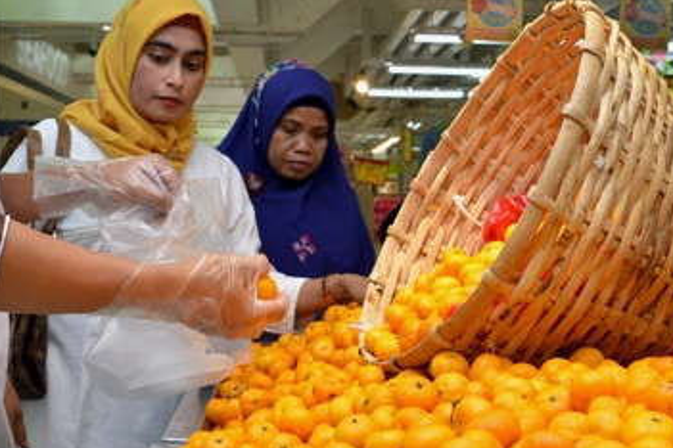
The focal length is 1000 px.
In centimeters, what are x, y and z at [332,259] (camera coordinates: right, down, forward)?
(-1, 11, 317)

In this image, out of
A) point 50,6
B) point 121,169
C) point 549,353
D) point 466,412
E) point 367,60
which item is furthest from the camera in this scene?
point 367,60

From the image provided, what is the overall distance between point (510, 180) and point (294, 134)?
0.76 meters

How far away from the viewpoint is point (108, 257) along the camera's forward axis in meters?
1.39

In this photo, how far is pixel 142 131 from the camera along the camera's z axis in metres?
2.50

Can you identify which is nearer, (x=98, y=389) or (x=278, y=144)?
(x=98, y=389)

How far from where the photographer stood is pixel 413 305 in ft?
6.83

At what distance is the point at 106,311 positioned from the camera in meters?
1.42

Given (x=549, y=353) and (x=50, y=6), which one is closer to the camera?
(x=549, y=353)

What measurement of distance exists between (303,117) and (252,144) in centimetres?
22

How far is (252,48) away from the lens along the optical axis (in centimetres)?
1382

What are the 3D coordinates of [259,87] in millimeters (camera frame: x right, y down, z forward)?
(-239, -431, 3122)

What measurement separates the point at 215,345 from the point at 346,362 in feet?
0.97

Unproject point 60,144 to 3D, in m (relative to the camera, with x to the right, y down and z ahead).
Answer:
(-0.67, -0.19, 2.44)

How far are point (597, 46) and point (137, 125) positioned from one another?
126 cm

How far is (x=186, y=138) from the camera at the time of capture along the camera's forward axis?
8.76ft

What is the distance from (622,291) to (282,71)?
1.56m

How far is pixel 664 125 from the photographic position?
1.76m

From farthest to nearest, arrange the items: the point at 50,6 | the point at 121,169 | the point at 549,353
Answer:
the point at 50,6 > the point at 121,169 > the point at 549,353

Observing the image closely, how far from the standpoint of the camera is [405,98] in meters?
21.8

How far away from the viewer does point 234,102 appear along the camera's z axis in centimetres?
2156

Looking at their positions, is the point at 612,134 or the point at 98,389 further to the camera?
the point at 98,389

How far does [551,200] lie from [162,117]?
1260 millimetres
